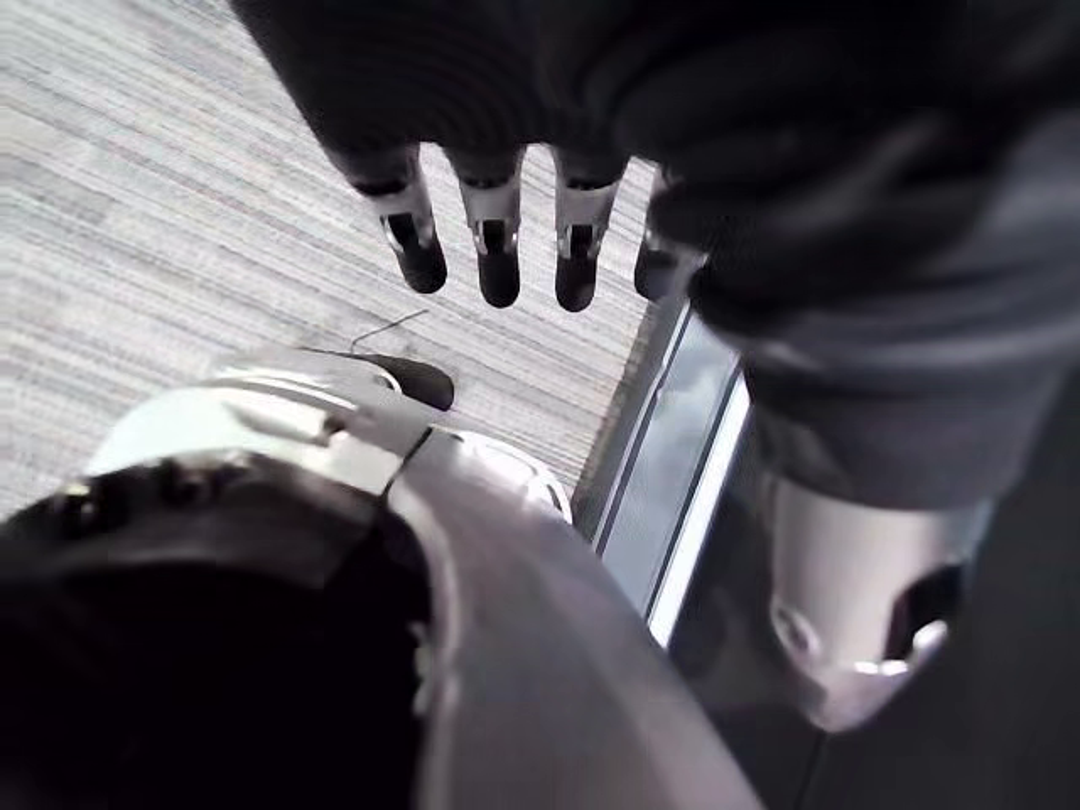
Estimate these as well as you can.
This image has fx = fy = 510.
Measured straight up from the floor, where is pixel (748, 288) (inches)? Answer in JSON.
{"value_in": 21.0}
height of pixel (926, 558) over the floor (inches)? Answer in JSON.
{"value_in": 21.0}
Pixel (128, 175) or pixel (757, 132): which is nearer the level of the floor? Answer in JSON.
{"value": "pixel (128, 175)"}
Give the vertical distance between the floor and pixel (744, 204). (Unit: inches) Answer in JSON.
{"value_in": 21.1}
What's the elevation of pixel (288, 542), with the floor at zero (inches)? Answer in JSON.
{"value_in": 18.6}
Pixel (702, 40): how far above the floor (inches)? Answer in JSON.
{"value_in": 21.3}
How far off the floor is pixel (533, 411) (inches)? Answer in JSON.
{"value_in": 0.0}
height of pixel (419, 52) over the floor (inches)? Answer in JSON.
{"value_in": 20.3}
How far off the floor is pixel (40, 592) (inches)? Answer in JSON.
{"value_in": 19.1}
